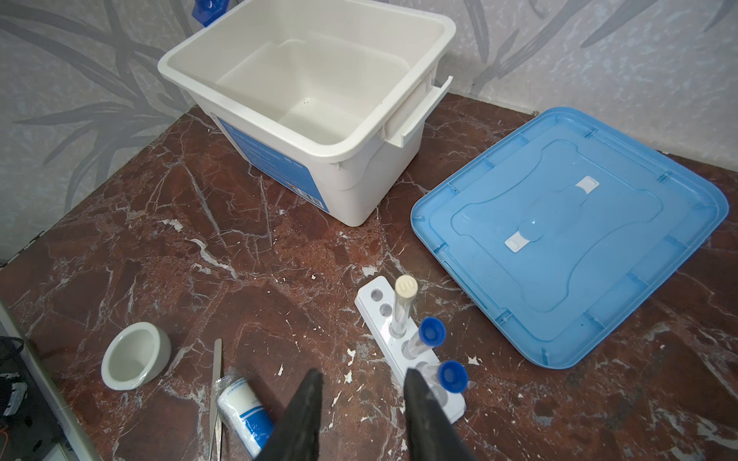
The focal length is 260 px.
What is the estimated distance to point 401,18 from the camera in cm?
32.7

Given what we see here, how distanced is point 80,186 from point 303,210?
0.52m

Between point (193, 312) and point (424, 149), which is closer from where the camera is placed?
point (193, 312)

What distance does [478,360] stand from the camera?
0.29 m

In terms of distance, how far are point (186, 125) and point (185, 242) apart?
285 millimetres

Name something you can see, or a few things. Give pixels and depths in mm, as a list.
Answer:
- white six-hole rack [369, 297]: 291 mm

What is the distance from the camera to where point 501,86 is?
0.48 metres

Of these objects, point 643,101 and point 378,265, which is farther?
point 643,101

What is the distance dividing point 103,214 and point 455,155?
2.070 ft

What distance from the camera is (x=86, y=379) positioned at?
33.9cm

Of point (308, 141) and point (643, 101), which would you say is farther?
point (643, 101)

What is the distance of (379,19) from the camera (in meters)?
0.34

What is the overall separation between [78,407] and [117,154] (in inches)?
19.14

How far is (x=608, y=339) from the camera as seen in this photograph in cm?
28.6

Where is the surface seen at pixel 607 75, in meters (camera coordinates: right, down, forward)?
(0.372, -0.220, 0.389)

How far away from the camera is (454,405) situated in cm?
23.6

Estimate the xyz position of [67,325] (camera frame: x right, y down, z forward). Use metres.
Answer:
(-0.428, 0.127, 0.380)

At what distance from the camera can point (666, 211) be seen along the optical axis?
334 millimetres
